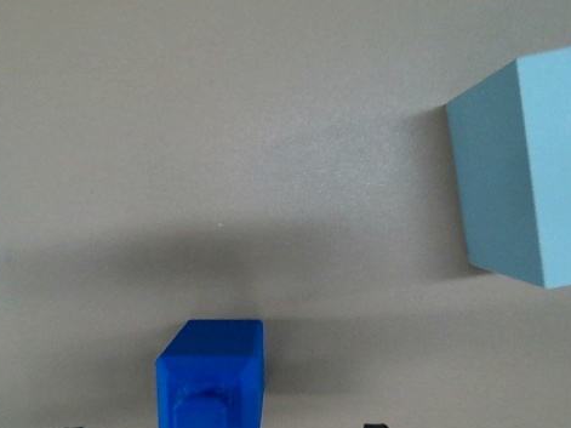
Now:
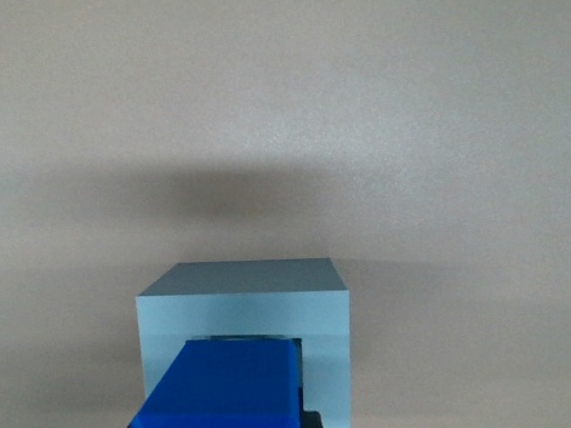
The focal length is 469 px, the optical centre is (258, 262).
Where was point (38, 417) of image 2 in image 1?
[296, 311]
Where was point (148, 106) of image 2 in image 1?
out of view
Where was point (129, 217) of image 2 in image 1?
[383, 69]
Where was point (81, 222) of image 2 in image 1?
[332, 82]
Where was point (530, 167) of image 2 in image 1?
out of view
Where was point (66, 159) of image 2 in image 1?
[311, 16]
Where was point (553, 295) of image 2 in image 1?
out of view
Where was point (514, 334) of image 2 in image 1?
out of view
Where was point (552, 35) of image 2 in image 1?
out of view
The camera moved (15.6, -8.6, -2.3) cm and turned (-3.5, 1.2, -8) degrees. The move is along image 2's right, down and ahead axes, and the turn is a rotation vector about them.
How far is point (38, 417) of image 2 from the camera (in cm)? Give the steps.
In image 1: (296, 311)
Lens distortion: small
Corrected for the turn = (296, 311) rotated by (3.5, -1.2, 8) degrees = (281, 286)
Disparity in x = 281 − 38 = 243 px
Pixels from centre = 281 − 258 = 23 px
Depth = (focal length × move right − pixels from centre × move ahead) / disparity = (469 × 15.6 − 23 × (-2.3)) / 243 = (7316.4 − (-52.9)) / 243 = 7369.3 / 243 = 30.3 cm
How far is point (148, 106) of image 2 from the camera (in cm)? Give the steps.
In image 1: out of view, so can't triangulate
Estimated depth ≈ 26.6 cm
